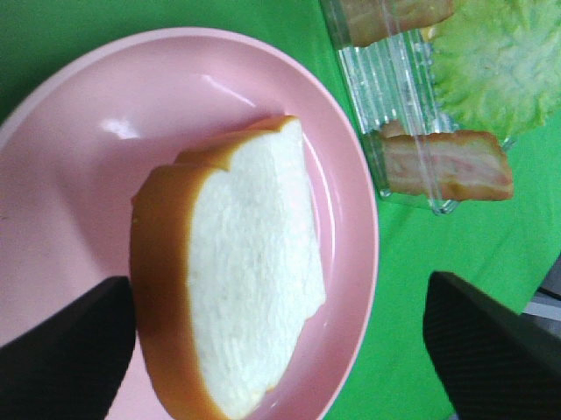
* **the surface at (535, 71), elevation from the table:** 6.8 cm
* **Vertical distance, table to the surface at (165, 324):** 8.8 cm
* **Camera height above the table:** 19.0 cm
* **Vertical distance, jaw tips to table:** 10.0 cm
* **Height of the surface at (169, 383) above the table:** 8.5 cm
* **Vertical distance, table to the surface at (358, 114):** 0.0 cm
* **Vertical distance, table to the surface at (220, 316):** 9.0 cm
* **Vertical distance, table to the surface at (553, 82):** 7.5 cm
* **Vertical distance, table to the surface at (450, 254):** 0.0 cm
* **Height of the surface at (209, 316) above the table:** 9.1 cm
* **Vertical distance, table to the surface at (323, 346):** 1.6 cm
